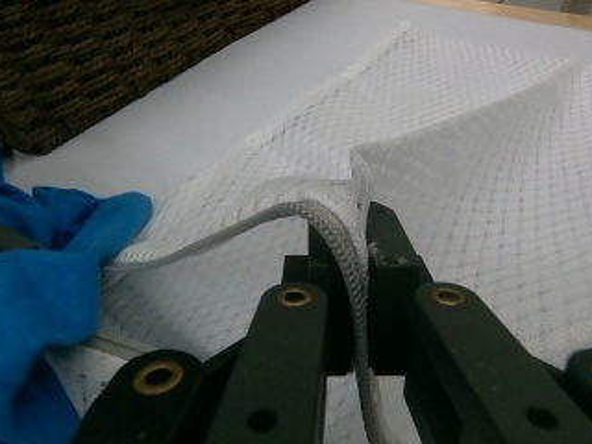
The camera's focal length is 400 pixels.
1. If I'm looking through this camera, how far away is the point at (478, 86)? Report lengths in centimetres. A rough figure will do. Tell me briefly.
The distance from the camera to the point at (478, 86) is 26 centimetres.
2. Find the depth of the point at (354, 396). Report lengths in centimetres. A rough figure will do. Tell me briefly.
The point at (354, 396) lies at roughly 12 centimetres from the camera.
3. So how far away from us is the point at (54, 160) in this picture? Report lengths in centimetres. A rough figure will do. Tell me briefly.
The camera sees the point at (54, 160) at a depth of 26 centimetres.
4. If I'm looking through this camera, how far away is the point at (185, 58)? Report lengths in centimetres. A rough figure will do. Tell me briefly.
The distance from the camera to the point at (185, 58) is 32 centimetres.
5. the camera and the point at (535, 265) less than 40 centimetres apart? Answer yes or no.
yes
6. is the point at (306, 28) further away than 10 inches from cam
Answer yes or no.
yes
